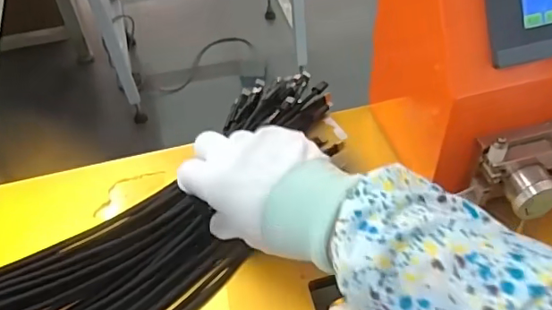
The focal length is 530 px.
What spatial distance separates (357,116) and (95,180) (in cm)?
22.5

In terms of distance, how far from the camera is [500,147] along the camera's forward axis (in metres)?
0.333

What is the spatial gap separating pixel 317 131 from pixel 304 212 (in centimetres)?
17.0

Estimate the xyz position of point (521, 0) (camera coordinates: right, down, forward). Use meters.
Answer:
(0.144, -0.091, 0.306)

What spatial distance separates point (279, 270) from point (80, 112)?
1296 millimetres

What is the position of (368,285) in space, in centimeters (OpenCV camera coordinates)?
(4.6, 6.4, 26.0)

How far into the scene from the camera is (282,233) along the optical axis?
0.300m

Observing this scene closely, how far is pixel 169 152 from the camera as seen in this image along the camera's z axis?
1.457 ft

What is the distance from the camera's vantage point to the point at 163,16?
72.61 inches

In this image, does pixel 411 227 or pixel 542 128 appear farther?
pixel 542 128

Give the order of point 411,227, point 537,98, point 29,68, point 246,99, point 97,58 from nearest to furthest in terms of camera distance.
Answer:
1. point 411,227
2. point 537,98
3. point 246,99
4. point 29,68
5. point 97,58

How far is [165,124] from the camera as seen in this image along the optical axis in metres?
1.561

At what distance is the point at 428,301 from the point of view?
25.0cm

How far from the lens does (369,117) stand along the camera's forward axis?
1.500 ft

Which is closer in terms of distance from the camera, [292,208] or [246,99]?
[292,208]

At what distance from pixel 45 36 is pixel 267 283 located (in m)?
1.491

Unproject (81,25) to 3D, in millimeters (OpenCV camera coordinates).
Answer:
(-584, -389, 1626)

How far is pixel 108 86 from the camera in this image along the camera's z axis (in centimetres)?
166.2

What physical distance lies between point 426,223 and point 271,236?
0.090 m

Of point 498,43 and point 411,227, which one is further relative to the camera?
point 498,43

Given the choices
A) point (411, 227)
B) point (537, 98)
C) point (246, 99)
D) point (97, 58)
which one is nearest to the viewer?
point (411, 227)

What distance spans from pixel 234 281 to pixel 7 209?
0.192m

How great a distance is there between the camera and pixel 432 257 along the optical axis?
0.819 ft
